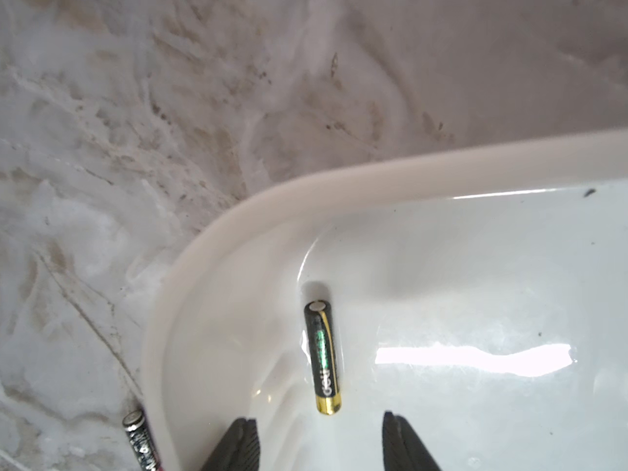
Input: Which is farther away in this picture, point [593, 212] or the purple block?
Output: I can't tell, because I don't see any purple block.
Input: So which is further, the black-and-red battery or point [405, 395]?
Output: The black-and-red battery
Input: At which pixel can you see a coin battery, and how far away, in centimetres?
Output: This photo doesn't show any coin battery.
Input: Could you tell me how far apart point [123, 329] and point [548, 37] really are? Use centimetres.
Output: About 19cm
